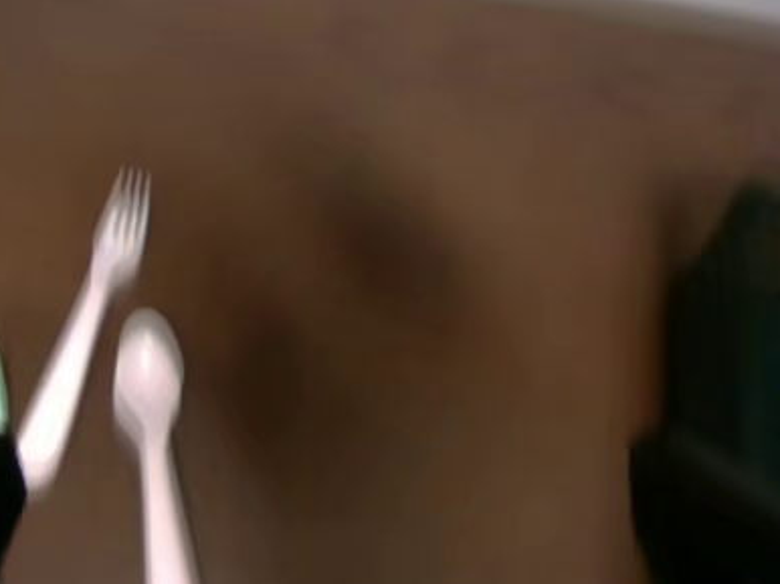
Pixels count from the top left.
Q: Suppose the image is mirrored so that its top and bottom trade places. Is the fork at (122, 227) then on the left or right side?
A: Left.
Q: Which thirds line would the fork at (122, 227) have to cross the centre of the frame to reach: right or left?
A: Right.
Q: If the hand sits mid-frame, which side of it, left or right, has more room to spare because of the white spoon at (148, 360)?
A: Right.
